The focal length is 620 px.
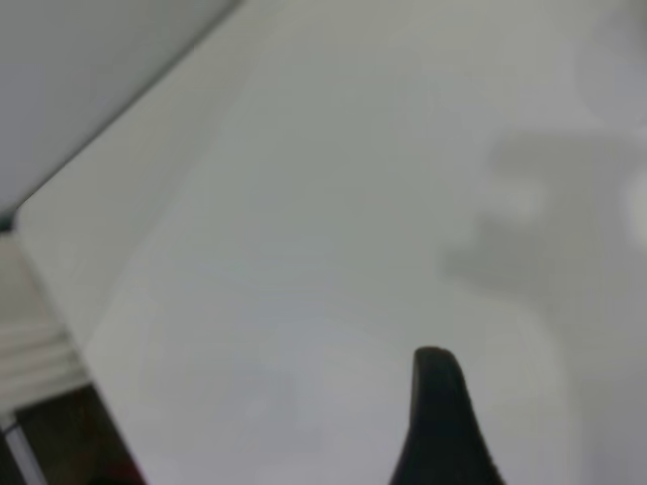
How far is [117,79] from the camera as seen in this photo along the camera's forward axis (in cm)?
59.4

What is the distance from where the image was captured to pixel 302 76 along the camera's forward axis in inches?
21.31

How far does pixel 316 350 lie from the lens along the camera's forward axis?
56.1 cm

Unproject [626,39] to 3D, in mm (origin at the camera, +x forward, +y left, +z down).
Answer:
(441, -209, -148)

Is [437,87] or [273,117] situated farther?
[273,117]

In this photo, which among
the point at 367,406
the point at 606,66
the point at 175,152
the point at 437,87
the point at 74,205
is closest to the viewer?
the point at 606,66

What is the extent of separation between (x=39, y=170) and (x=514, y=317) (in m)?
0.497

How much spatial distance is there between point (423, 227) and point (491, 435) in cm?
17.8

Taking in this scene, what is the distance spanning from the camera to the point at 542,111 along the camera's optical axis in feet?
1.534

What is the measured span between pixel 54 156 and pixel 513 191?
0.460 m

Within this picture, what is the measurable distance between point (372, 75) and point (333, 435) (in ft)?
1.048

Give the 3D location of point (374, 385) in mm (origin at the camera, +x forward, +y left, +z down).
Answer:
(542, -39, 119)

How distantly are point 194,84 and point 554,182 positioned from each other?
33.5 cm

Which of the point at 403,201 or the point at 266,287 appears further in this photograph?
the point at 266,287

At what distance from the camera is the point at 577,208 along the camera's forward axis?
0.465 metres

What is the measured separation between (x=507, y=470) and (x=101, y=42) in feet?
1.631

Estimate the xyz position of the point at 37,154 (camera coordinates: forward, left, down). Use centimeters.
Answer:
(63.0, 29.4, -9.7)

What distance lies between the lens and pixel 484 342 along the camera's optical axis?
0.501m

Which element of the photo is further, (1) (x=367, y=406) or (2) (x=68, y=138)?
(2) (x=68, y=138)

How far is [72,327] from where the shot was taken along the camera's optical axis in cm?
67.3

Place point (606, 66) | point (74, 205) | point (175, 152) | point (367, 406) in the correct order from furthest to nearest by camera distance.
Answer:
point (74, 205) > point (175, 152) > point (367, 406) > point (606, 66)

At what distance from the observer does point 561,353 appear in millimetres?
479

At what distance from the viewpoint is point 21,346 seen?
0.648m
